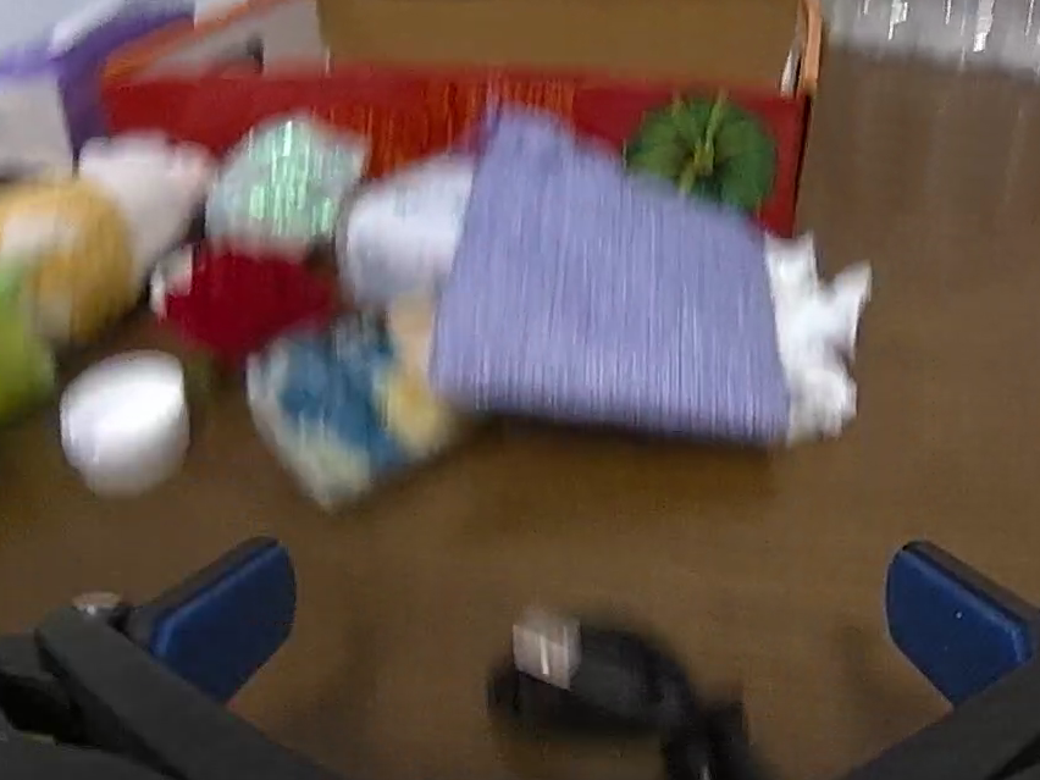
Input: closer one? the cardboard box @ x=498, y=34 / the purple pouch @ x=599, y=293
Output: It looks like the purple pouch is nearer.
Input: I'm about to grab the purple pouch @ x=599, y=293. How wide is it?
Output: I'd put it at 94 mm.
Input: What is the Euclidean distance between the purple pouch @ x=599, y=293 and the cardboard box @ x=498, y=34?
Output: Around 355 mm, point to point.
